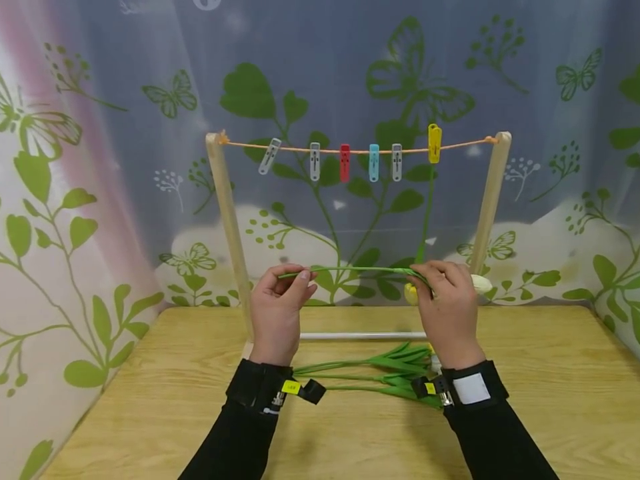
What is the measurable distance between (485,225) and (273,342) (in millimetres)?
365

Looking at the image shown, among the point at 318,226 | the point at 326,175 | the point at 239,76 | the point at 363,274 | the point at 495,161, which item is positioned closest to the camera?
the point at 495,161

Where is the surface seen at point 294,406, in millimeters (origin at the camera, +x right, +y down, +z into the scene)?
(-41, 309, 569)

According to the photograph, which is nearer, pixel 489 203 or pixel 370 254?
pixel 489 203

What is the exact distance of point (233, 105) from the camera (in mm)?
527

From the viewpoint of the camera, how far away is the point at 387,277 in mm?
714

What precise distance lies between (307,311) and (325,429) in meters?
0.298

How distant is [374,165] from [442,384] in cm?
33.9

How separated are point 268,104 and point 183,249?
371mm

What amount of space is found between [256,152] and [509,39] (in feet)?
1.343

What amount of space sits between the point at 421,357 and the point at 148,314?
58.6 centimetres

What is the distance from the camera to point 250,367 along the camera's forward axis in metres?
0.434

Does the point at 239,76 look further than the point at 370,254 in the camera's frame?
No

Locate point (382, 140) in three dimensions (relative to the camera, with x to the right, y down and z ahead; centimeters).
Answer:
(10.1, -17.8, 53.4)

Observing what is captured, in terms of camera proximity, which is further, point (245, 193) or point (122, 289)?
point (122, 289)

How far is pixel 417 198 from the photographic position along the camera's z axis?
60.2 centimetres

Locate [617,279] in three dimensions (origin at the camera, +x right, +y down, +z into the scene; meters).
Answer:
(0.601, 0.089, 0.617)

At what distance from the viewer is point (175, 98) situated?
0.545m

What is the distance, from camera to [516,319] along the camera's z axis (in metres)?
0.706

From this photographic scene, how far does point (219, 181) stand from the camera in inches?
19.12

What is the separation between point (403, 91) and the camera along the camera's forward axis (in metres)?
0.488

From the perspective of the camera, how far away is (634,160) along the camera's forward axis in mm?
498

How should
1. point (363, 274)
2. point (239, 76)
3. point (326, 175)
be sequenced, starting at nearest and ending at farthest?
1. point (239, 76)
2. point (326, 175)
3. point (363, 274)
